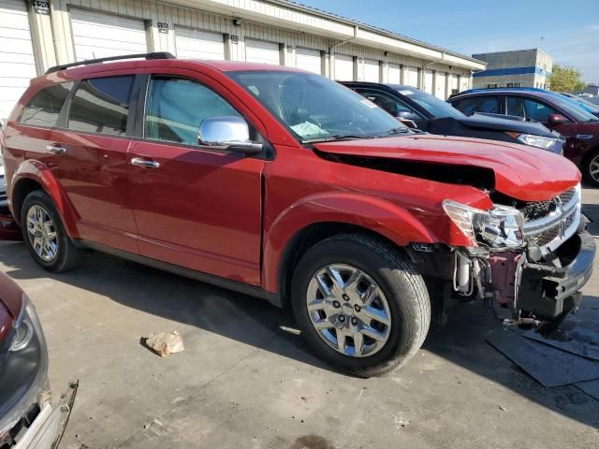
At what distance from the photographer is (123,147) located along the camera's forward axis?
11.7 feet

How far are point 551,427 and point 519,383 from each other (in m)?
0.39

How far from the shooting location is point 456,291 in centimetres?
258

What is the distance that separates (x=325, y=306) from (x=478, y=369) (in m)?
1.01

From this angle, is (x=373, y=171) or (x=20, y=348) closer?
(x=20, y=348)

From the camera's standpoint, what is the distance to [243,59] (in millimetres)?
12953

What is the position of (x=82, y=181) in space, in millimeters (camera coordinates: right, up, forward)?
(-1783, 358, 3941)

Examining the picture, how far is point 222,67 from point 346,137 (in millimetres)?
1001

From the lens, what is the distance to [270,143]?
2906 mm

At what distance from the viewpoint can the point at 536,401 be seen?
2547mm

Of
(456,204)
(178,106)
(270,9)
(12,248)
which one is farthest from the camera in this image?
(270,9)

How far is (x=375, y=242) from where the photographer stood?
2570 millimetres

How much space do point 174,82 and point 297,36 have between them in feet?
40.4

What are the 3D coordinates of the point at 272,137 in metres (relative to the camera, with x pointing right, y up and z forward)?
(-0.16, 0.53, 2.91)

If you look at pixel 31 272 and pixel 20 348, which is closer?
pixel 20 348

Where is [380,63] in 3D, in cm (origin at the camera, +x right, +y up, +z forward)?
(340, 678, 2012)

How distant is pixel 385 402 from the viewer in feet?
8.46

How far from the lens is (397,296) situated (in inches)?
98.1

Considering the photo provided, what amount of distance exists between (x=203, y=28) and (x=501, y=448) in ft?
38.5

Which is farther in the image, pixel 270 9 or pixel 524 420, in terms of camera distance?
pixel 270 9

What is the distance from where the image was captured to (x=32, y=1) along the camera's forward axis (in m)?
8.43

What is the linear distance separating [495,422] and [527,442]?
18cm

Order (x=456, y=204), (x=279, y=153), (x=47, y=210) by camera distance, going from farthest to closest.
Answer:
(x=47, y=210) > (x=279, y=153) > (x=456, y=204)
